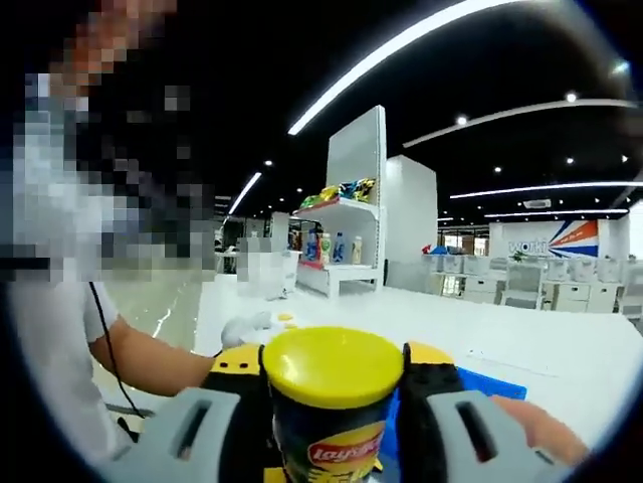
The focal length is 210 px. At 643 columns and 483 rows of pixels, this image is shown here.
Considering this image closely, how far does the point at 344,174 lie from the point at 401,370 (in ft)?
5.534

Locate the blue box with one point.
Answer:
[492, 383]

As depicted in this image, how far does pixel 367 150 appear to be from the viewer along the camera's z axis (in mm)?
1408

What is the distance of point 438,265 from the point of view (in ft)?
8.165

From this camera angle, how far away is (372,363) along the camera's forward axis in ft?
0.275

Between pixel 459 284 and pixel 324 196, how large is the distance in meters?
2.020

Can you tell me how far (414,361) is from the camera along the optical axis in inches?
3.05

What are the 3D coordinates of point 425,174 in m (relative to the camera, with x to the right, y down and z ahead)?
(1.599, -1.171, 3.272)

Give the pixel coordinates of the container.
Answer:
[330,429]

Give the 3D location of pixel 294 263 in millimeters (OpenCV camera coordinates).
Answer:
(-205, 112, 1152)

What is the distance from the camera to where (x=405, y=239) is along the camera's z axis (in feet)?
9.277

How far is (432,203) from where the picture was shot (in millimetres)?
3316

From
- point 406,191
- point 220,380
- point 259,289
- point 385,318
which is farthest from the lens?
point 406,191

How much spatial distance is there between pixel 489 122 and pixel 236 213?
19.401 feet

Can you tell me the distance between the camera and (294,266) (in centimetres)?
115.4

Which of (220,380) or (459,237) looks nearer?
(220,380)

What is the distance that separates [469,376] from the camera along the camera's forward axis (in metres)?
0.222

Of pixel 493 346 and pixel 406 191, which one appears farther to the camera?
pixel 406 191

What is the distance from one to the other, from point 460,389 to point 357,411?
0.133 ft
